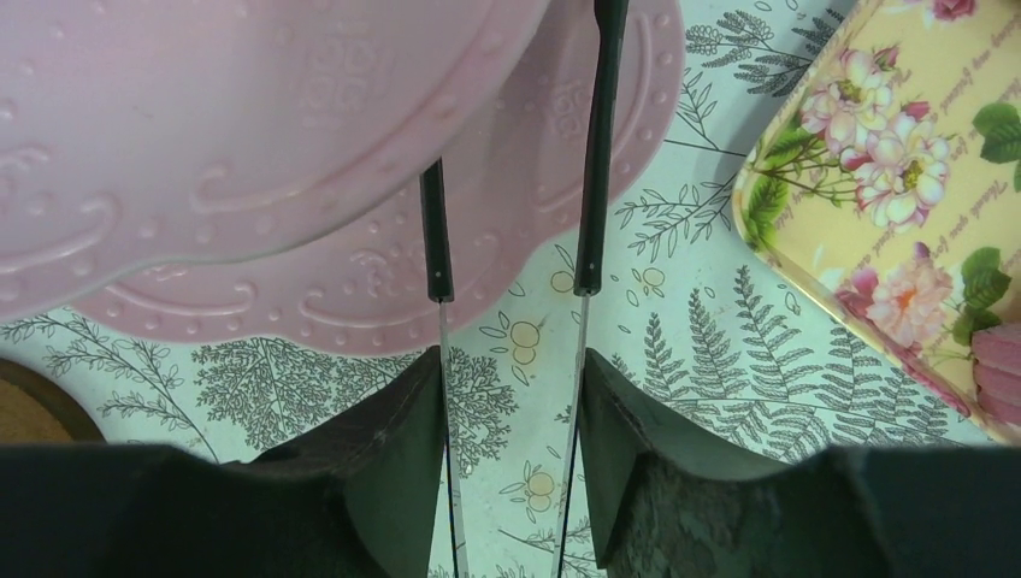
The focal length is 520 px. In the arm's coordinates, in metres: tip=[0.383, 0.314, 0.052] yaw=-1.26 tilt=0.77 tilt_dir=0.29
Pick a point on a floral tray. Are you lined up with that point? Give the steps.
Floral tray: pixel (877, 189)
Going straight down, the gripper lands at: (511, 331)
Error right in the picture ≈ 0.133 m
Error up in the picture ≈ 0.051 m
Picture right, in the arm's axes = (cos(yaw), sin(yaw)) = (cos(-1.26), sin(-1.26)) = (0.306, -0.952)
Picture up, in the arm's axes = (-sin(yaw), cos(yaw)) = (0.952, 0.306)
Move = error right × picture right + error up × picture up = 0.133 × (0.306, -0.952) + 0.051 × (0.952, 0.306) = (0.089, -0.111) m
New position = tip + move = (0.383, 0.314) + (0.089, -0.111) = (0.472, 0.203) m
Distance to move = √(0.089² + (-0.111)²) = 0.142 m
Lined up (within 0.02 m)? 0.142 ≥ 0.02, so no
